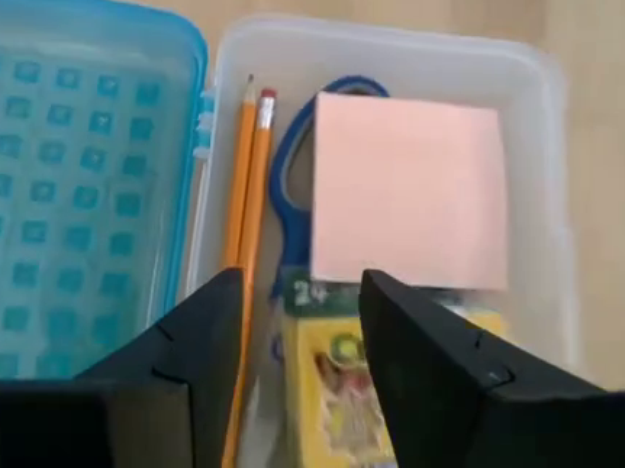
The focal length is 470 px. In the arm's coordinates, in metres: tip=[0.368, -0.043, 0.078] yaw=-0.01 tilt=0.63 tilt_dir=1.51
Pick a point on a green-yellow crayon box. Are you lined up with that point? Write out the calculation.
Green-yellow crayon box: at (337, 367)
Spot straight below the gripper: (283, 311)
Error right in the picture ≈ 0.016 m
Error up in the picture ≈ -0.018 m
Picture right, in the arm's axes = (cos(yaw), sin(yaw)) = (cos(-0.01), sin(-0.01)) = (1.000, -0.010)
Picture up, in the arm's axes = (-sin(yaw), cos(yaw)) = (0.010, 1.000)
Move = error right · picture right + error up · picture up = 0.016 · (1.000, -0.010) + (-0.018) · (0.010, 1.000) = (0.016, -0.018) m
Target = tip + move = (0.368, -0.043) + (0.016, -0.018) = (0.384, -0.061) m
Length of the move = √(0.016² + (-0.018)²) = 0.024 m
Lined up (within 0.02 m)? 0.024 ≥ 0.02, so no
